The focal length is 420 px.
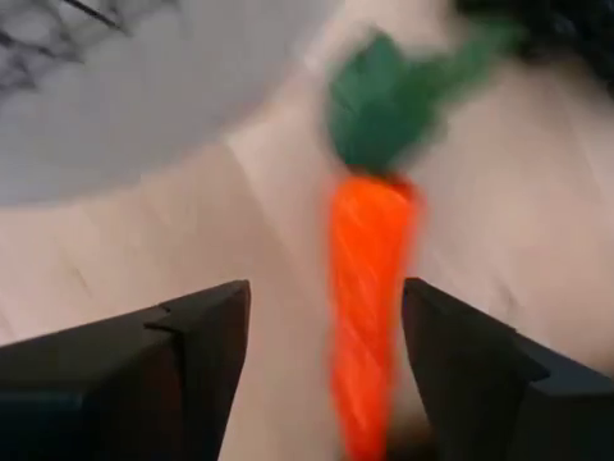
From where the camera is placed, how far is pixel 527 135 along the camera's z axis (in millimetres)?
180

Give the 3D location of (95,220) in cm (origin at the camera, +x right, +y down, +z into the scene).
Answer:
(-9.8, -0.4, 18.5)

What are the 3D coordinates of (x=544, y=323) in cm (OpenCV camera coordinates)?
(10.6, 4.2, 19.2)

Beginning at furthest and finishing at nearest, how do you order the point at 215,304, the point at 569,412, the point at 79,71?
the point at 79,71 > the point at 215,304 > the point at 569,412

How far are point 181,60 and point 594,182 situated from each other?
0.603 feet

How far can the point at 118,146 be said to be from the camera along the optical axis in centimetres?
17.8

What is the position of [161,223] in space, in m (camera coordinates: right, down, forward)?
(-0.067, -0.003, 0.188)

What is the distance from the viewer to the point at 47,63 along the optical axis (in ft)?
0.552

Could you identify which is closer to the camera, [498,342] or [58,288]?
[498,342]

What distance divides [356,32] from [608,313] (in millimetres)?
166

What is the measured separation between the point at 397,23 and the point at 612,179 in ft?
0.369

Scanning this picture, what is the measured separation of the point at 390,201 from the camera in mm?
163

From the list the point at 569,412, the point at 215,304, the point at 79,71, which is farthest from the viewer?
the point at 79,71

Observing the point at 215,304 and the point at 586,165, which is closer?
the point at 215,304

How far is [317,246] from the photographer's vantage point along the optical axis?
7.43 inches

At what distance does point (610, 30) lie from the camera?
0.156 metres

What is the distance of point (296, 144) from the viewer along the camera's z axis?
18.6cm

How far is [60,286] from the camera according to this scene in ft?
0.605

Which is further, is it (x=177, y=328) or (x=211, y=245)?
(x=211, y=245)

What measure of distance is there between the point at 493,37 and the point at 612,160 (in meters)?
0.072

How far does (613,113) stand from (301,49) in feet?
0.438

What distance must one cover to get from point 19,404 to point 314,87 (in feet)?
0.557

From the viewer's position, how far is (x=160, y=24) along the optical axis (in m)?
0.172
